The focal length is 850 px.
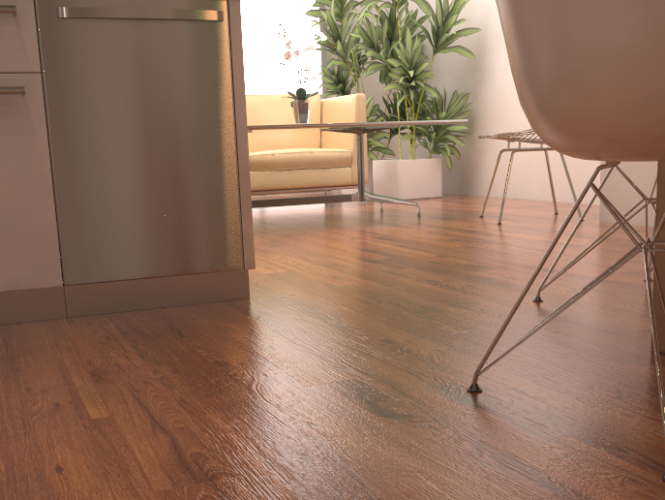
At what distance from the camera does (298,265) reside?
10.7 ft

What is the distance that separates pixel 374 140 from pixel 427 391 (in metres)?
5.81

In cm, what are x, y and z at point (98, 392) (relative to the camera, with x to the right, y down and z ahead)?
(-45, 27, 163)

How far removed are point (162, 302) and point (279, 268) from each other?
0.78 m

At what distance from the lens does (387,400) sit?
150cm

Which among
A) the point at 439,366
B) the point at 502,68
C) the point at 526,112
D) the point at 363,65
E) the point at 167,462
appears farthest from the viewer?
the point at 363,65

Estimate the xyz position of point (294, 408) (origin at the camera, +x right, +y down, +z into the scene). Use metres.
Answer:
(-0.07, 0.28, 1.48)

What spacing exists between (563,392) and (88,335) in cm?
121

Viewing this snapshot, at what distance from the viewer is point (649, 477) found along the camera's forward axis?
1117 mm

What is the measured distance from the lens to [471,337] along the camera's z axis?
1967mm

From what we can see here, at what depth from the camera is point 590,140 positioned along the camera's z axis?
1.26 meters

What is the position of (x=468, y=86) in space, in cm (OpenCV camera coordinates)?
(108, -130, 695)

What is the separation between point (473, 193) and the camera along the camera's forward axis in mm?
6978

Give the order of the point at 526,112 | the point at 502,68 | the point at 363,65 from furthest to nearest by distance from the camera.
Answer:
the point at 363,65
the point at 502,68
the point at 526,112

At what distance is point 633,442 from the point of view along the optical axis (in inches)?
49.2

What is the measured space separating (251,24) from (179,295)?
5.64 metres

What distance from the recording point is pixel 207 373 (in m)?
1.74

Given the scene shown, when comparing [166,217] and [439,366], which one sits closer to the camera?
[439,366]

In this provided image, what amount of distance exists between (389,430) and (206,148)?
1357 millimetres

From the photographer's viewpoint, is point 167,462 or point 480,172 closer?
point 167,462

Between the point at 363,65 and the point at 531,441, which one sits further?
the point at 363,65

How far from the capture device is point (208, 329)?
2165mm

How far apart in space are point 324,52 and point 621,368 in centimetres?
671
